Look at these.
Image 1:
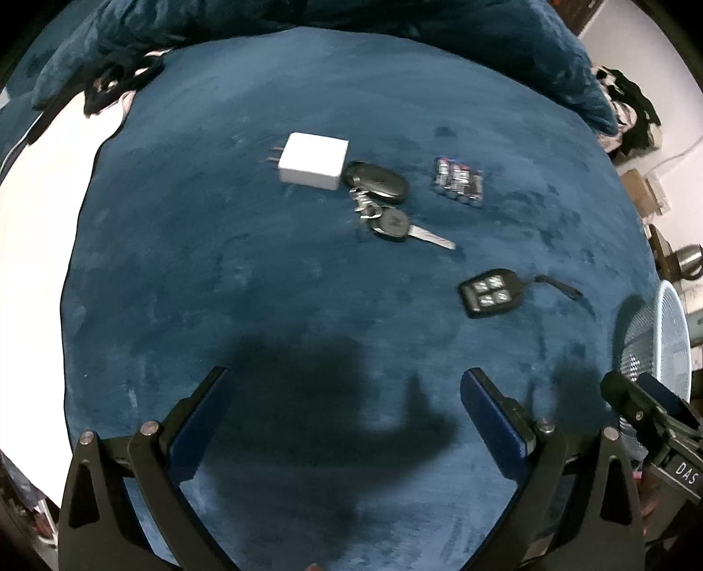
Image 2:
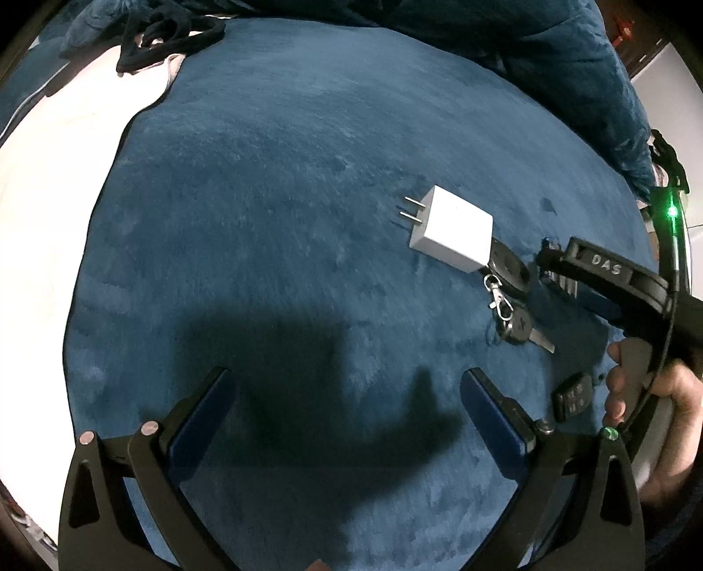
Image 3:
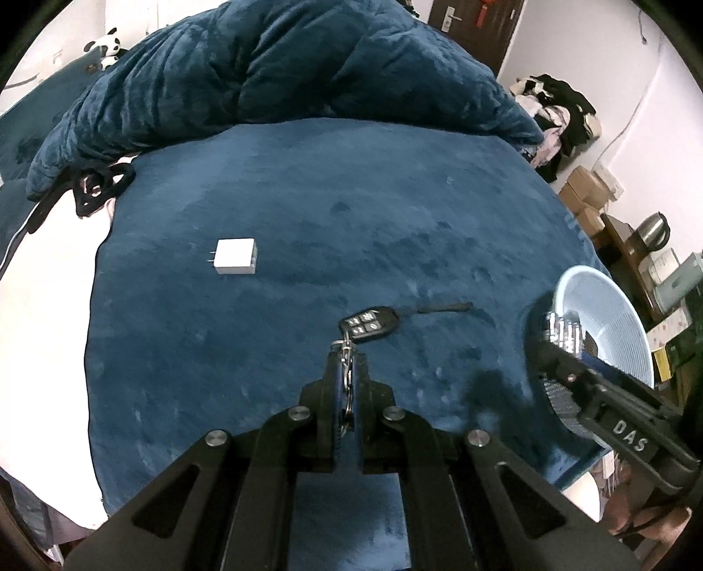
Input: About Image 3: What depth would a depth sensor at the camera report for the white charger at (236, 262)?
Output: 29 cm.
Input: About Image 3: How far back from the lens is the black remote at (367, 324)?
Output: 28 cm.
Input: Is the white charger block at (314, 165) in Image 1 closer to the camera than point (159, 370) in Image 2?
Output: No.
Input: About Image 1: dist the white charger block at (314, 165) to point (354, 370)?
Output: 15 cm.
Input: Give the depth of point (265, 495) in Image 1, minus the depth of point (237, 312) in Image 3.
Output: -15 cm.
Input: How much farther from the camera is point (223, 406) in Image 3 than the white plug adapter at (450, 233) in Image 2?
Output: 8 cm.
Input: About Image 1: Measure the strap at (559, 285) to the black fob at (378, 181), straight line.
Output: 20 cm.
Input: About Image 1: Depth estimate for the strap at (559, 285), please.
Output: 21 cm.
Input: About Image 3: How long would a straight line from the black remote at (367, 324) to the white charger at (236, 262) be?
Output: 16 cm.
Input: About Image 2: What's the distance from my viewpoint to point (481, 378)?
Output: 10 cm.
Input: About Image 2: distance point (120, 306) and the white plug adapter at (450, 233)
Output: 20 cm.
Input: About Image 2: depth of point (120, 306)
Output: 11 cm.
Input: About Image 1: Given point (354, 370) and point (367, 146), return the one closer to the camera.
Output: Point (354, 370).
